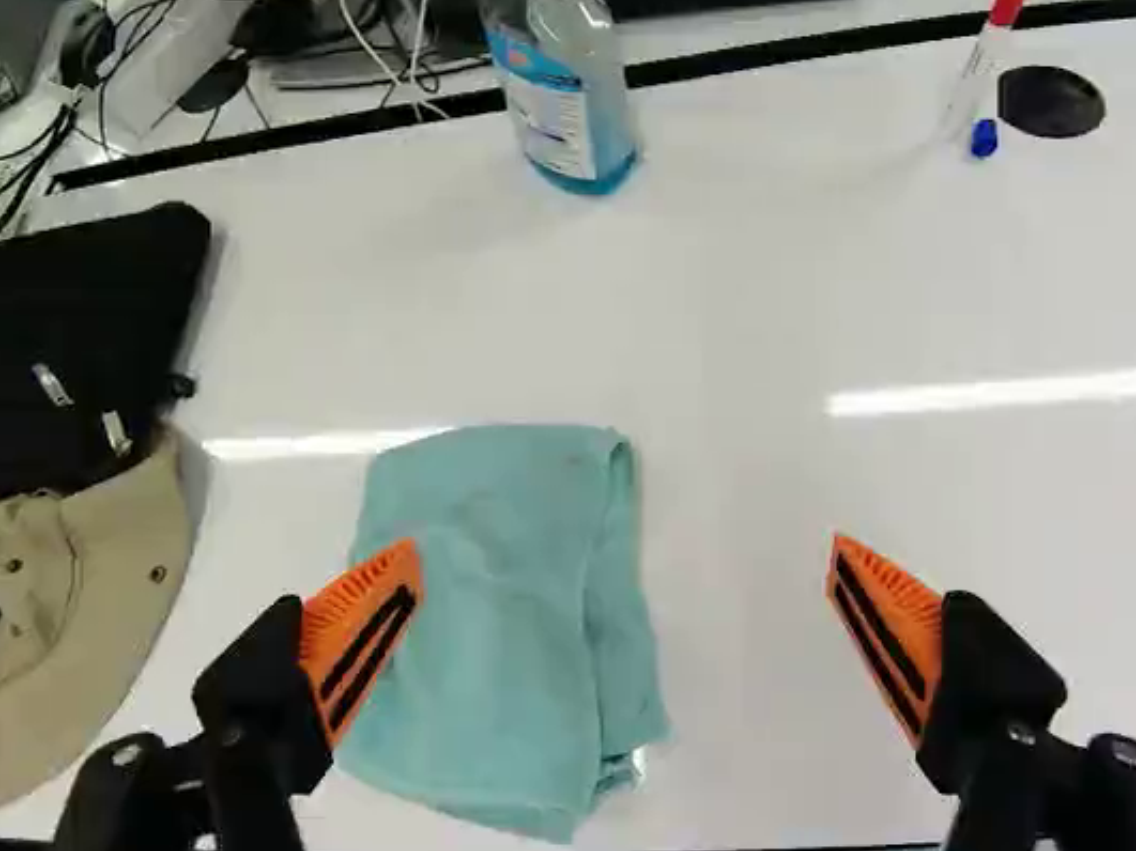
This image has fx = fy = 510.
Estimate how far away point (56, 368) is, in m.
0.378
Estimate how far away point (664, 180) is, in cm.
43.9
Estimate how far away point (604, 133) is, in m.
0.393
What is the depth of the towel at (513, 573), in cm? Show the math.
True size ≈ 21.8 cm
Endpoints: (495, 826), (524, 427)
Size in the image = √((524 - 495)² + (826 - 427)²) = 400 px
Depth = focal length × true size / size in the image = 510 × 21.8 / 400 = 27.8 cm
